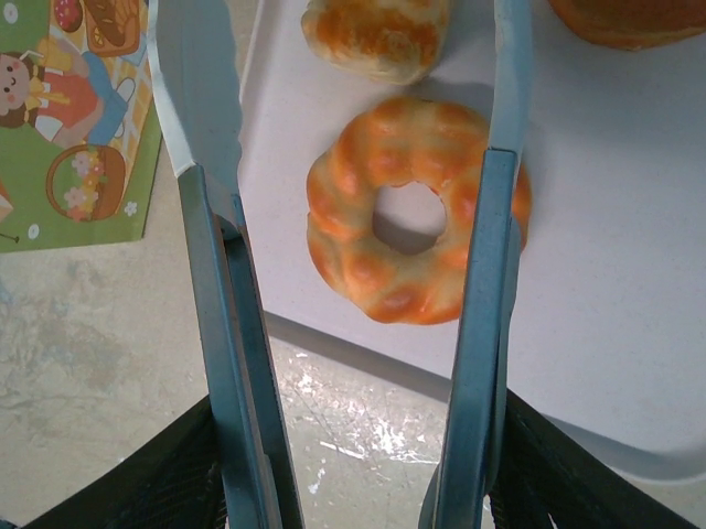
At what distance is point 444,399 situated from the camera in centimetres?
22.5

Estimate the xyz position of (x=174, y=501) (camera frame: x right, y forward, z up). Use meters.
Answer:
(-0.027, 0.066, -0.037)

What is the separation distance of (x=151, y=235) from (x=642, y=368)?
273 millimetres

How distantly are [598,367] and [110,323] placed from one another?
0.284 meters

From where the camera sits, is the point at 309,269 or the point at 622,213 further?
the point at 309,269

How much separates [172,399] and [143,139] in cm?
16.0

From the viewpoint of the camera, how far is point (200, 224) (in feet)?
0.298

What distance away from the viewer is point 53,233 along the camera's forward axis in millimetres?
208

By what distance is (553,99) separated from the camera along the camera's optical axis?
0.639 feet

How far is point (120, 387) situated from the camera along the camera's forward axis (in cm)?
28.3

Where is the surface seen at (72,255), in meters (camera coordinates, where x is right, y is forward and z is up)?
(-0.182, 0.278, 0.005)

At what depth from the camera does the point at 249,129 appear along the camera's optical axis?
23.2 centimetres

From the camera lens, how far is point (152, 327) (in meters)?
0.270

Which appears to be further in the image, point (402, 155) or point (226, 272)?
point (402, 155)

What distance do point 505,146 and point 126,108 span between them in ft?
0.687

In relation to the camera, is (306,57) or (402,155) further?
(306,57)

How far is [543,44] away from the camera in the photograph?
19.3cm

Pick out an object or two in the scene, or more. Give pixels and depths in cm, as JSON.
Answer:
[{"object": "doughnut", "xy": [381, 281], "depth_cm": 20.1}, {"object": "croissant", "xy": [375, 33], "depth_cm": 17.2}, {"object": "brown bun", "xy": [629, 17], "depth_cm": 16.1}]
